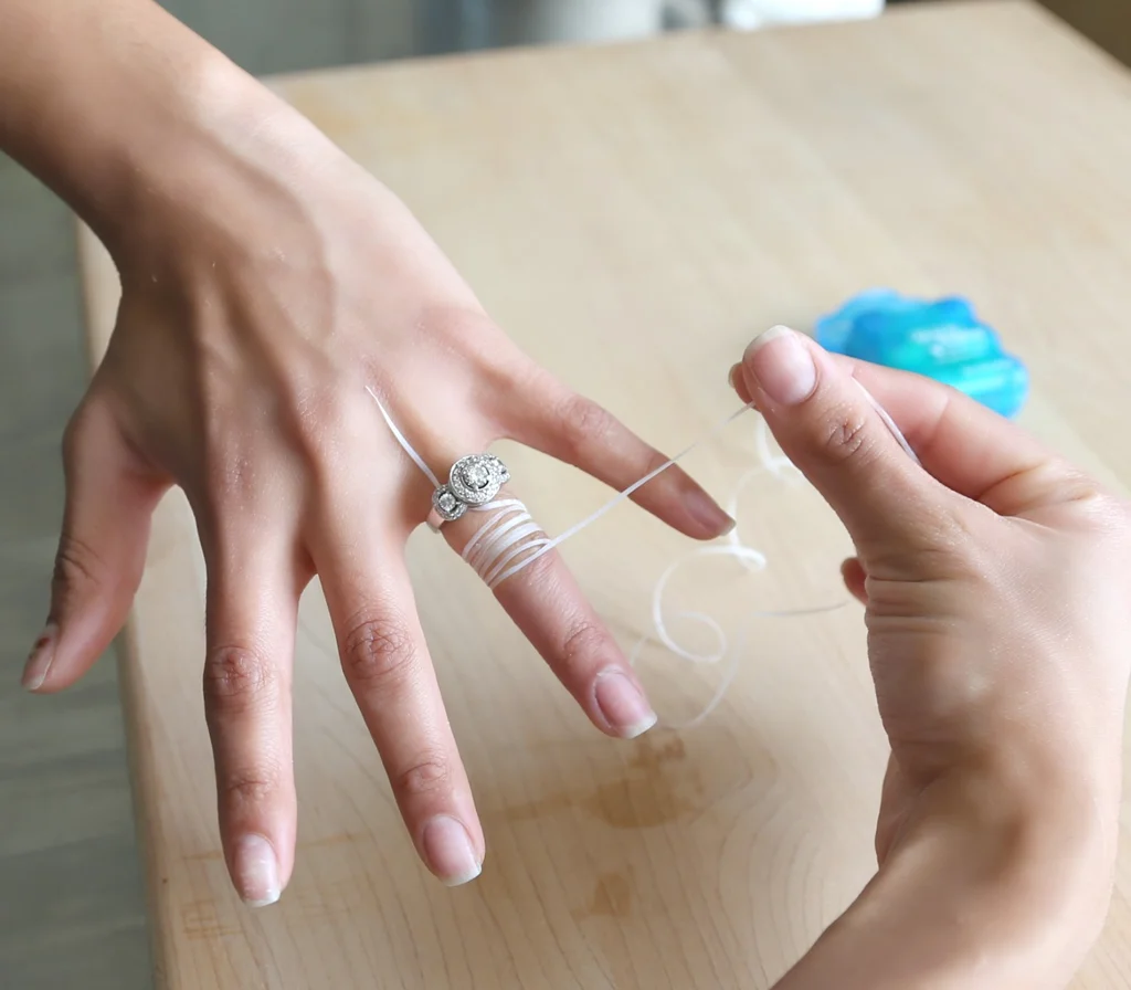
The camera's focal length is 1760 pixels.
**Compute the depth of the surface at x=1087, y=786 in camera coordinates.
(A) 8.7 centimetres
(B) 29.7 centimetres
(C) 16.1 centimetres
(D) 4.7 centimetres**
B

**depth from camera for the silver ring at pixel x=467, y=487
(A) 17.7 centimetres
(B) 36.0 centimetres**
B

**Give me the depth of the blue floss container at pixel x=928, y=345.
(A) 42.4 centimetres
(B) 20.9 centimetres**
A

